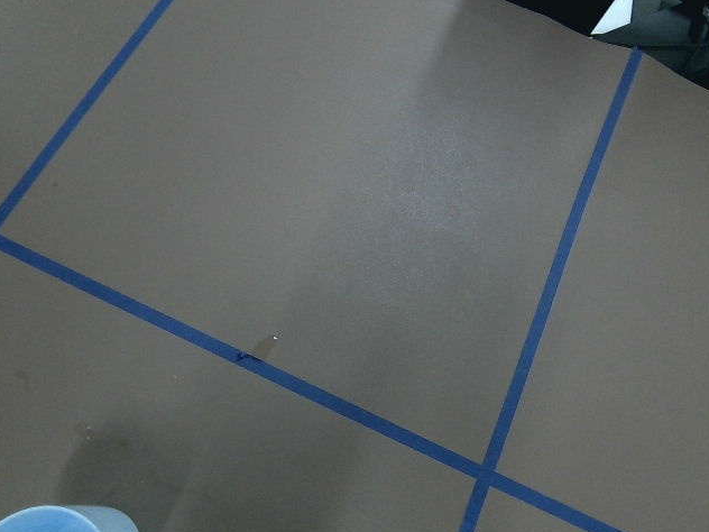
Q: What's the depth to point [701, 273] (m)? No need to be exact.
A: I'd say 0.42 metres.
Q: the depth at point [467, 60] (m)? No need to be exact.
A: 0.46 metres.
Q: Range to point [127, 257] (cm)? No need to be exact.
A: Its depth is about 38 centimetres.
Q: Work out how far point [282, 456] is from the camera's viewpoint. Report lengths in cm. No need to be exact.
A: Looks like 35 centimetres.
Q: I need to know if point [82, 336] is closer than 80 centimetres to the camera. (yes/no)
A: yes
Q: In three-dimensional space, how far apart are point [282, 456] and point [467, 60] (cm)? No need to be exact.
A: Close to 36 centimetres.
